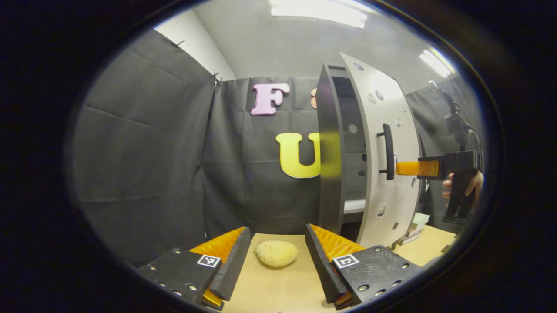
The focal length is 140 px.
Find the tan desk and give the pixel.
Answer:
(270, 291)

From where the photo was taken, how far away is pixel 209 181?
2.911 ft

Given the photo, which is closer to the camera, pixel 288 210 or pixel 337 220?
pixel 337 220

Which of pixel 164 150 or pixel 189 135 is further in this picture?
pixel 189 135

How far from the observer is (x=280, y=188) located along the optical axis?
2.823 ft

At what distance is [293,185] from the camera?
0.86m

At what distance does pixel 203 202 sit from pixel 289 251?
2.234 ft

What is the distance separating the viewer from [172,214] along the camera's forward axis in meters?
0.56

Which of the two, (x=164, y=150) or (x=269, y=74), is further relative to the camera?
(x=269, y=74)

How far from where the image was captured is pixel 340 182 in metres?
0.41

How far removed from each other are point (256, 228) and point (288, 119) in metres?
0.91

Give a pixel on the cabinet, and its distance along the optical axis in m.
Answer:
[329,152], 0.555 m

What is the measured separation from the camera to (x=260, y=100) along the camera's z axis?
3.281ft

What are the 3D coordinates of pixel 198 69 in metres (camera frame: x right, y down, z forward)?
(-0.678, -0.858, 0.805)

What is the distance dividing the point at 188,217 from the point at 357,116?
1.27 meters

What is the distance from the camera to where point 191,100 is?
2.602 ft

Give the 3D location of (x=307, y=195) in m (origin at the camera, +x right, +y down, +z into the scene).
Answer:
(0.190, 0.272, 0.837)

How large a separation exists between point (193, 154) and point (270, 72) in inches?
102.09

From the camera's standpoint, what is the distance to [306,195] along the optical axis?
839 millimetres
